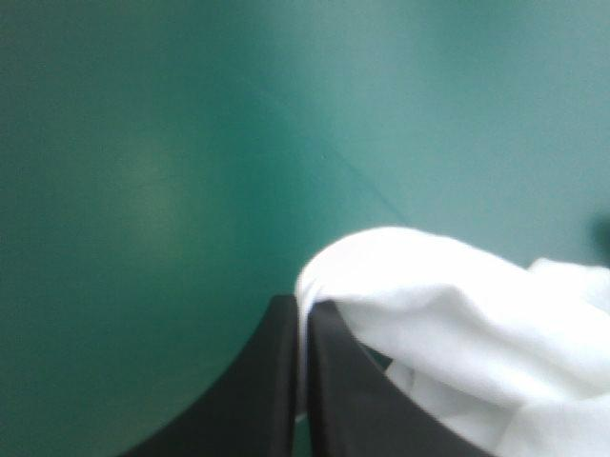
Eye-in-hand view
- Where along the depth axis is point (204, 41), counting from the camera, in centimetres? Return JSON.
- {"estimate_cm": 25.6}
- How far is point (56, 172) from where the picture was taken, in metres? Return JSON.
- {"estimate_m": 0.246}
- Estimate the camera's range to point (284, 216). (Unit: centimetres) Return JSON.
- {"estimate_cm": 21.1}
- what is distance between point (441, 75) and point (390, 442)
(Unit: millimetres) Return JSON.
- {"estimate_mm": 192}
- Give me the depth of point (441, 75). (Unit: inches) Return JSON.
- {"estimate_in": 8.7}
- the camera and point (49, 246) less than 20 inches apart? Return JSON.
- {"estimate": true}
